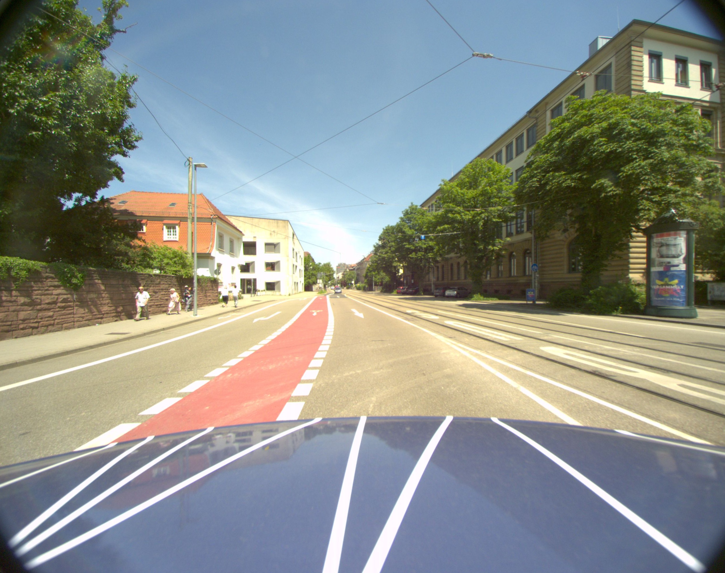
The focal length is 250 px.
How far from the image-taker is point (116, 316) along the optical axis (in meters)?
11.8

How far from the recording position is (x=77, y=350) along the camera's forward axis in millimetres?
7415

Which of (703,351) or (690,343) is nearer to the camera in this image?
(703,351)

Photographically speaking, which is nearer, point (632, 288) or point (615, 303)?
point (615, 303)

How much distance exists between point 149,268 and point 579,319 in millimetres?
24618

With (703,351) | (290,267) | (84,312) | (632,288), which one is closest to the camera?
(703,351)

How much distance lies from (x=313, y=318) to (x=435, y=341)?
7.88 meters

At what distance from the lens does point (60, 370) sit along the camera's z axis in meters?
5.98

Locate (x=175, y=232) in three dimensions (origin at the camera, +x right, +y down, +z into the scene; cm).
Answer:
(-1699, -511, 2296)

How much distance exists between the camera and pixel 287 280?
4609 cm

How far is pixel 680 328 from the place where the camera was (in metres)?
10.5

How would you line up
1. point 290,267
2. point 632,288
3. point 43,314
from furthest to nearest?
point 290,267 > point 632,288 > point 43,314

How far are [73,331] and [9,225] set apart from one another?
4.24 meters

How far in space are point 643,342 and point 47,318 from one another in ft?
63.0

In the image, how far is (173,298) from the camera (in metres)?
14.6

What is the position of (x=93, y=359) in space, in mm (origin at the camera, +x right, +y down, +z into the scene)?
(-7295, 1880, 6865)

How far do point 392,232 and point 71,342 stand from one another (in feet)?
174

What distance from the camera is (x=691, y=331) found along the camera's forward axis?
380 inches

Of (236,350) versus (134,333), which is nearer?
(236,350)

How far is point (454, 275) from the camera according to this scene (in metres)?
43.1

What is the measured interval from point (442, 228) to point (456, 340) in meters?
18.8

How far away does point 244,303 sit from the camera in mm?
24808

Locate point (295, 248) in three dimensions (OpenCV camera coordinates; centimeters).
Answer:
(-1466, -877, 5471)
